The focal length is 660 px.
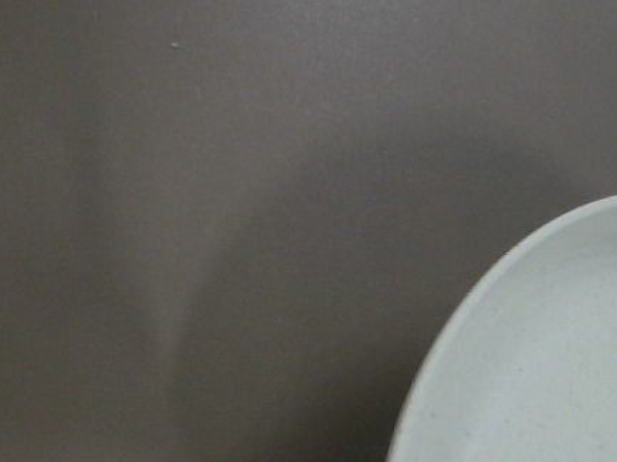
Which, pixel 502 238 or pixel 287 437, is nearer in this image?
pixel 287 437

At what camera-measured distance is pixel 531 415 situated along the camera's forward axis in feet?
0.634

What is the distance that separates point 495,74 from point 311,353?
124mm

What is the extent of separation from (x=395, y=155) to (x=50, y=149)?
109 millimetres

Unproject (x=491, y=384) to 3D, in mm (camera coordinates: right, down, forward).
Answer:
(53, 45, 190)

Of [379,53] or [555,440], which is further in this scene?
[379,53]

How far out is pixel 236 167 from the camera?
0.206m

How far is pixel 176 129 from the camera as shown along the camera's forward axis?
20.1 centimetres

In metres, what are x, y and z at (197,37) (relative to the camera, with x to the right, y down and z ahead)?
(-0.034, -0.060, 0.207)

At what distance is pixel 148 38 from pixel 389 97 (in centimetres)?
8.1

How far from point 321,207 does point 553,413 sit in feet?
0.311

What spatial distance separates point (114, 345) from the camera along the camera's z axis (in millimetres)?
188

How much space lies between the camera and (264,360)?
202mm

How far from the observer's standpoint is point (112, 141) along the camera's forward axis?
0.638 ft

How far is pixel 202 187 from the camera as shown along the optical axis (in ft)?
0.661

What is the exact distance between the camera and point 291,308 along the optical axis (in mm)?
206

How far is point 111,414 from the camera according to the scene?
188 mm

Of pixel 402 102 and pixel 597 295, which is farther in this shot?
pixel 402 102

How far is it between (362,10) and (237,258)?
9.7 cm

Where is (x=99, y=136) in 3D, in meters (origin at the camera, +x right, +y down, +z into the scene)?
(-0.061, -0.028, 0.196)
